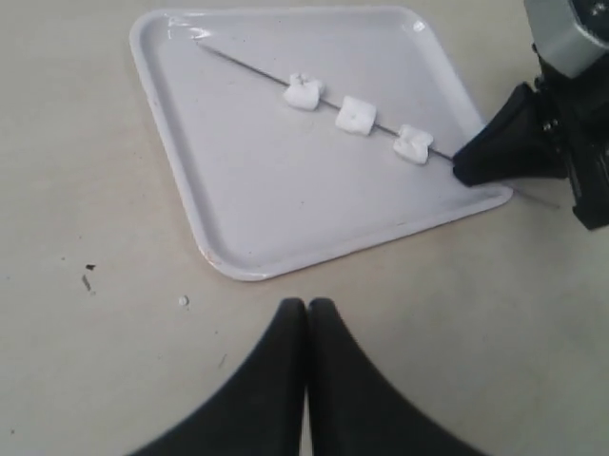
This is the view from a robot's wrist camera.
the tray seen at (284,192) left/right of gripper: left
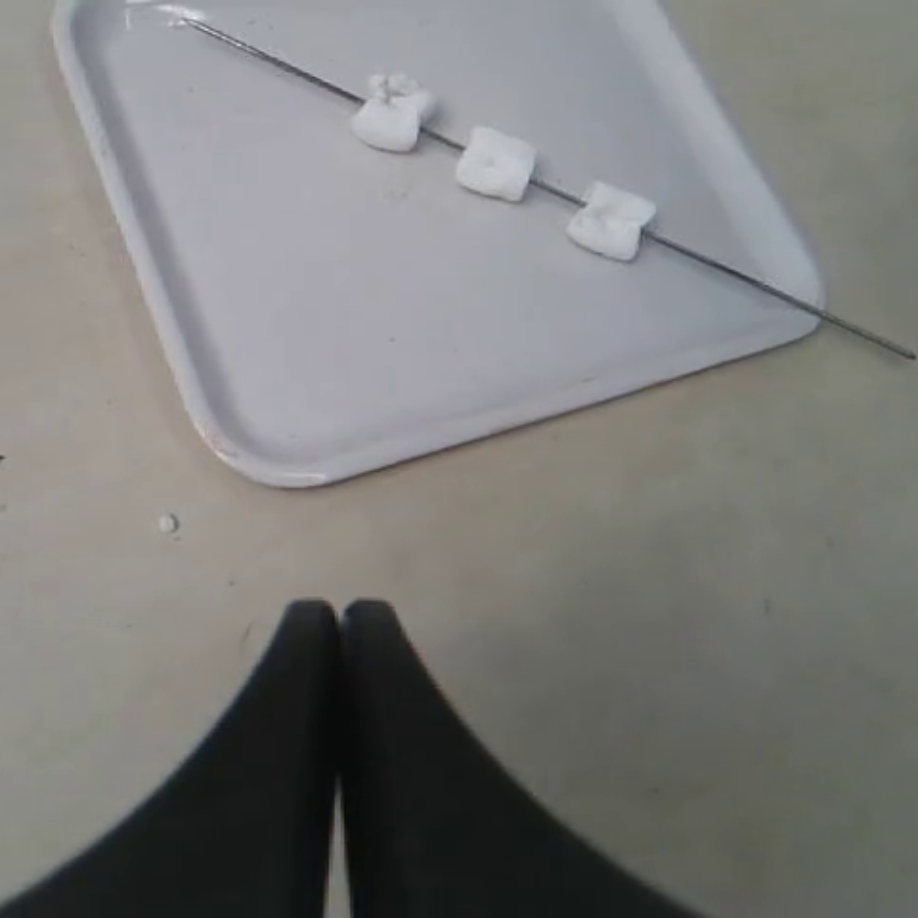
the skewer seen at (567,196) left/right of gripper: right
